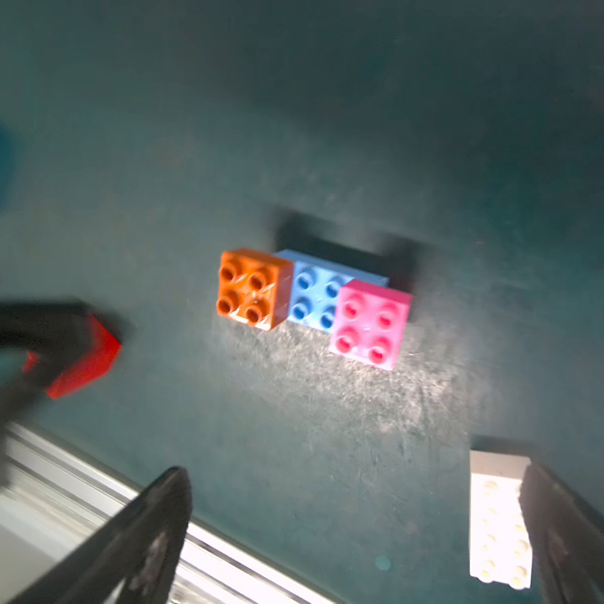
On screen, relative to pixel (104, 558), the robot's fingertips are higher.
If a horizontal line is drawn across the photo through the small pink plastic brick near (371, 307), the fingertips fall below it.
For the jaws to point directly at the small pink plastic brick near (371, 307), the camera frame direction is up.
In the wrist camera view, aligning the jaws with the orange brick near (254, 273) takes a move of 0.045m left and 0.024m up.
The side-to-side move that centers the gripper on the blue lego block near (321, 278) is 0.013m left.
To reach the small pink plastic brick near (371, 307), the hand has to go right.
